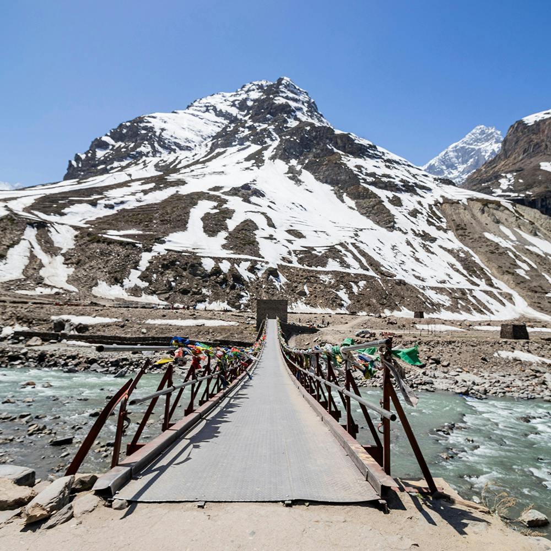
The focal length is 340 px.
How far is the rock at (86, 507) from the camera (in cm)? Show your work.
Endpoints: (73, 509), (100, 498)
Real size: about 26.0 cm
Apparent size = sqrt((100 - 73)^2 + (509 - 498)^2) = 29 px
Depth = focal length * real size / apparent size = 340 * 26.0 / 29 = 304.8 cm
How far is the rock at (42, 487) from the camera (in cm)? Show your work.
Endpoints: (34, 492), (50, 481)
Real size: about 23.1 cm
Apparent size = sqrt((50 - 34)^2 + (492 - 481)^2) = 19 px
Depth = focal length * real size / apparent size = 340 * 23.1 / 19 = 413.4 cm
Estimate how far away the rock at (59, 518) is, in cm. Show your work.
Endpoints: (41, 528), (72, 506)
Real size: about 32.5 cm
Apparent size = sqrt((72 - 41)^2 + (528 - 506)^2) = 38 px
Depth = focal length * real size / apparent size = 340 * 32.5 / 38 = 290.8 cm
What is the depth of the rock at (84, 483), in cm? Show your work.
Endpoints: (72, 483), (94, 483)
Real size: about 23.3 cm
Apparent size = 94 - 72 = 22 px
Depth = focal length * real size / apparent size = 340 * 23.3 / 22 = 360.1 cm
